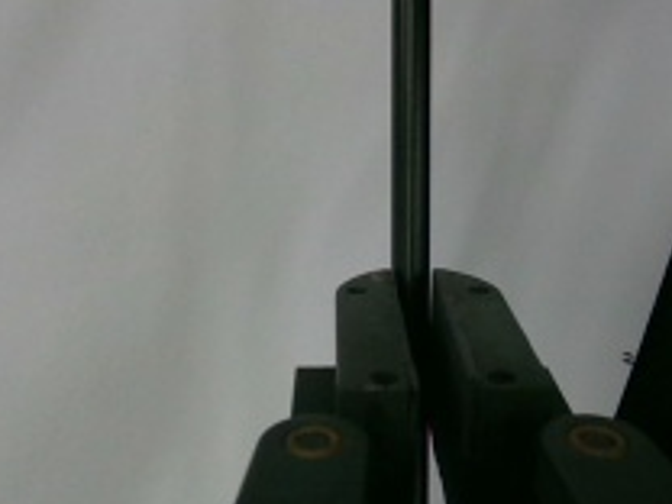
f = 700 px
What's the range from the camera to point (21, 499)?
Around 170 millimeters.
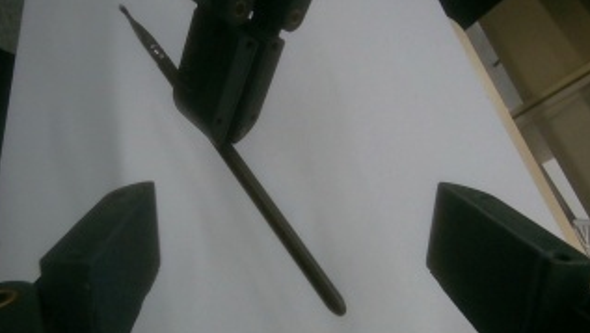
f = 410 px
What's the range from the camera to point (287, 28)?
Around 134 millimeters.
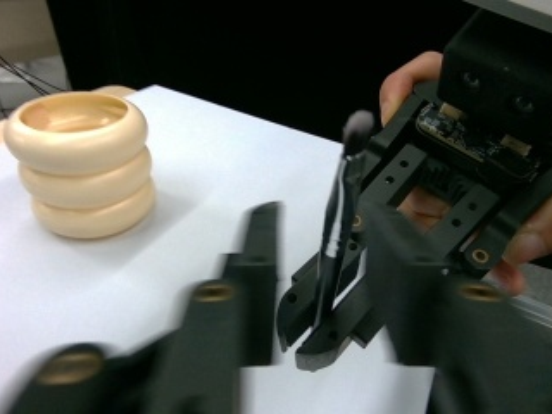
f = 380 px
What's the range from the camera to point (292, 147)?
Around 498 millimeters.
